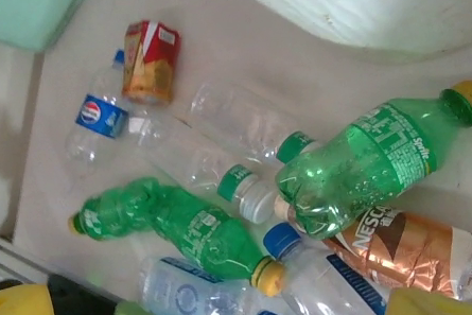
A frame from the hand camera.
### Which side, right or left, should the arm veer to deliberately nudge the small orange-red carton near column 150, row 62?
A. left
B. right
A

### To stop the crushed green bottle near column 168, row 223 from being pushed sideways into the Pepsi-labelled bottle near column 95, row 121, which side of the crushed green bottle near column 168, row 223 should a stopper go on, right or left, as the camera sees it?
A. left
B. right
A

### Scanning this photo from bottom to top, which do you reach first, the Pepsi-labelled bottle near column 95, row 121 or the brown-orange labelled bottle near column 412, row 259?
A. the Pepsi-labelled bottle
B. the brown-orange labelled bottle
B

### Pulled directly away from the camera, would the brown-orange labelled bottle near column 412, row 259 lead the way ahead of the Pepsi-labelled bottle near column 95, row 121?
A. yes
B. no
B

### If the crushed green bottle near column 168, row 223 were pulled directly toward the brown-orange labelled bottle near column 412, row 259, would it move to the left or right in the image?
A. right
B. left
A

